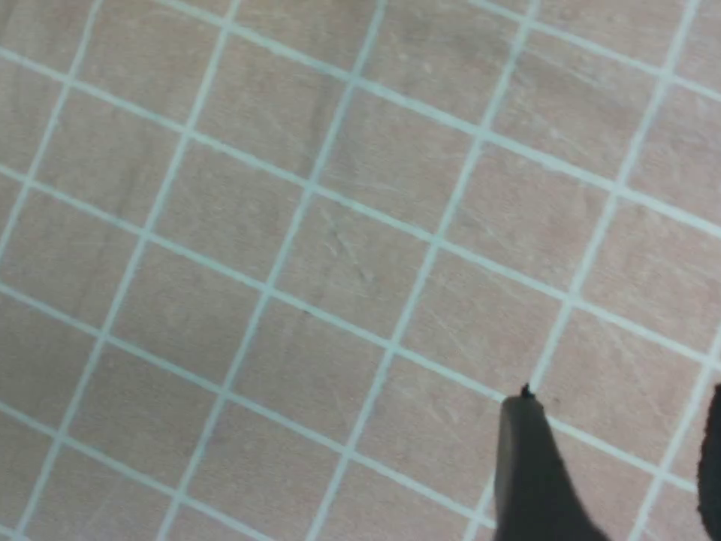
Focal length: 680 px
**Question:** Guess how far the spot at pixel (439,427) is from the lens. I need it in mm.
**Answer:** 233 mm.

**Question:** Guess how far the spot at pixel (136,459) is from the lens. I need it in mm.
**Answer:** 242 mm.

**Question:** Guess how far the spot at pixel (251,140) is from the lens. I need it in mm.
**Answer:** 244 mm.

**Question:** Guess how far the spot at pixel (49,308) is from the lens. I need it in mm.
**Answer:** 248 mm.

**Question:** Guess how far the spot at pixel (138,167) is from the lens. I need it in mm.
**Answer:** 247 mm.

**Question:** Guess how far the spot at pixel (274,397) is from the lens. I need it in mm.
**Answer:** 238 mm.

